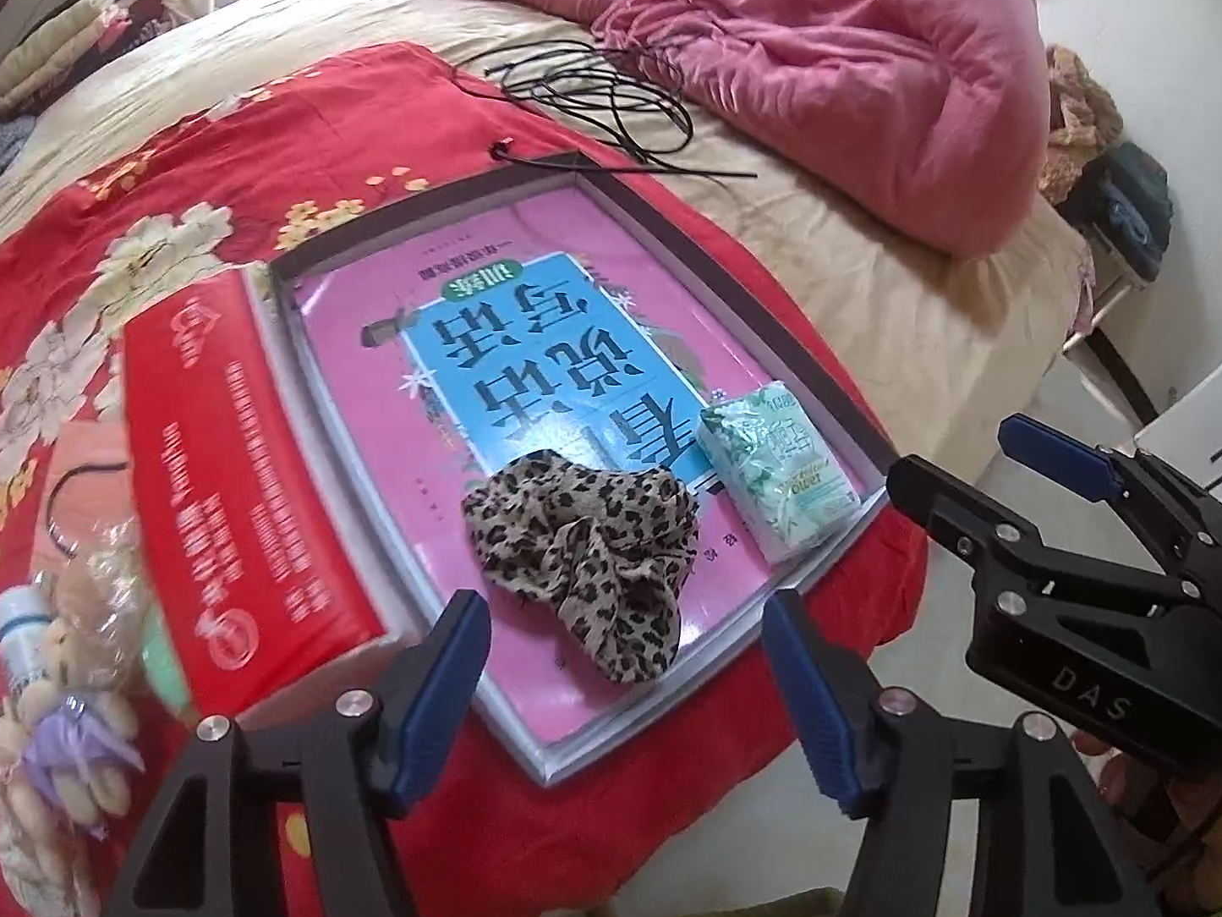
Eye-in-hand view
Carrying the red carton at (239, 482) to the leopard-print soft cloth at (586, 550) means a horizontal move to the right in the frame.
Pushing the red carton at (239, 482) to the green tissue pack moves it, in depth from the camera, farther
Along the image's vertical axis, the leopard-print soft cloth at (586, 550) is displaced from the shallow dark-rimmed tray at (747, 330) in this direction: down.
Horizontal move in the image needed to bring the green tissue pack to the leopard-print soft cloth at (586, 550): left.
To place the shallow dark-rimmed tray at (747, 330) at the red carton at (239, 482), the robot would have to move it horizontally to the left in the image.
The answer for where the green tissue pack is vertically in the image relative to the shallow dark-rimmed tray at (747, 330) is down.
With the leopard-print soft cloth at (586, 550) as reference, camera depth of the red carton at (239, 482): closer.
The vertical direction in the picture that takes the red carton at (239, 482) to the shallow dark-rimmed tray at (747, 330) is up.
